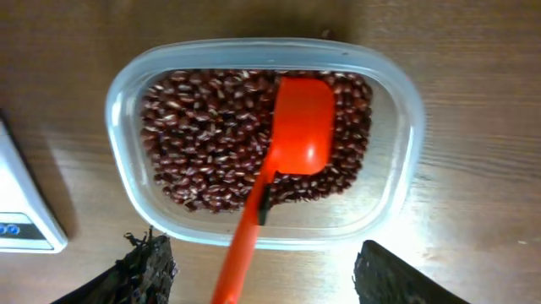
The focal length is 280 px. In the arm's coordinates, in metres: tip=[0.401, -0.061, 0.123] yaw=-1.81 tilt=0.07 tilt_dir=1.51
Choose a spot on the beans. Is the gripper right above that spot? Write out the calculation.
Beans: pixel (203, 134)
Spot straight below the gripper: (275, 170)
Offset right in the picture ≈ -0.042 m
Offset up in the picture ≈ 0.013 m
Picture right, in the arm's axes = (cos(yaw), sin(yaw)) = (cos(-1.81), sin(-1.81)) = (-0.237, -0.972)
Picture up, in the arm's axes = (-sin(yaw), cos(yaw)) = (0.972, -0.237)
Move = offset right × picture right + offset up × picture up = -0.042 × (-0.237, -0.972) + 0.013 × (0.972, -0.237) = (0.023, 0.038) m
New position = tip + move = (0.401, -0.061) + (0.023, 0.038) = (0.424, -0.023) m
Length of the move = √(0.023² + 0.038²) = 0.044 m
Lined up (within 0.02 m)? 0.044 ≥ 0.02, so no
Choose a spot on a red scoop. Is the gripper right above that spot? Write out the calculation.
Red scoop: pixel (301, 127)
Spot straight below the gripper: (275, 170)
Offset right in the picture ≈ 0.012 m
Offset up in the picture ≈ 0.022 m
Picture right, in the arm's axes = (cos(yaw), sin(yaw)) = (cos(-1.81), sin(-1.81)) = (-0.237, -0.972)
Picture up, in the arm's axes = (-sin(yaw), cos(yaw)) = (0.972, -0.237)
Move = offset right × picture right + offset up × picture up = 0.012 × (-0.237, -0.972) + 0.022 × (0.972, -0.237) = (0.019, -0.017) m
New position = tip + move = (0.401, -0.061) + (0.019, -0.017) = (0.420, -0.078) m
Length of the move = √(0.019² + (-0.017)²) = 0.025 m
Lined up (within 0.02 m)? 0.025 ≥ 0.02, so no
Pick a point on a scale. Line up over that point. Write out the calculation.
Scale: pixel (20, 220)
Spot straight below the gripper: (275, 170)
Offset right in the picture ≈ -0.244 m
Offset up in the picture ≈ -0.098 m
Picture right, in the arm's axes = (cos(yaw), sin(yaw)) = (cos(-1.81), sin(-1.81)) = (-0.237, -0.972)
Picture up, in the arm's axes = (-sin(yaw), cos(yaw)) = (0.972, -0.237)
Move = offset right × picture right + offset up × picture up = -0.244 × (-0.237, -0.972) + (-0.098) × (0.972, -0.237) = (-0.037, 0.260) m
New position = tip + move = (0.401, -0.061) + (-0.037, 0.260) = (0.364, 0.199) m
Length of the move = √((-0.037)² + 0.260²) = 0.263 m
Lined up before moving (within 0.02 m)? 0.263 ≥ 0.02, so no
